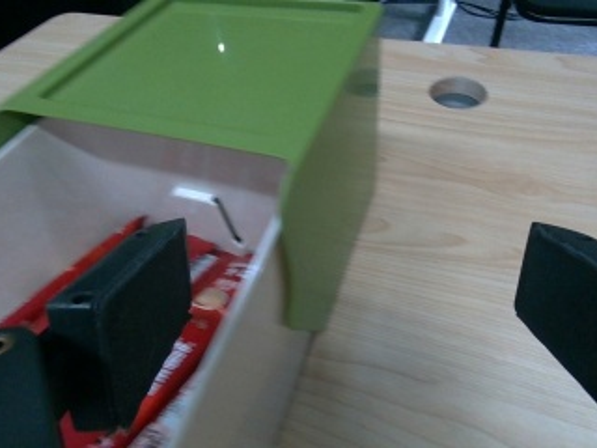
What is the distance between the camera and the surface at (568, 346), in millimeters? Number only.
74
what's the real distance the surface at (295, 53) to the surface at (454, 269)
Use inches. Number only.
6.1
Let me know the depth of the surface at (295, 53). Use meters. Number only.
0.186
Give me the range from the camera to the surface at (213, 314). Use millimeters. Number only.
168
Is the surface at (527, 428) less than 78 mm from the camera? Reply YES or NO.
NO.
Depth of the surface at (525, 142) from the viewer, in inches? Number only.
12.1
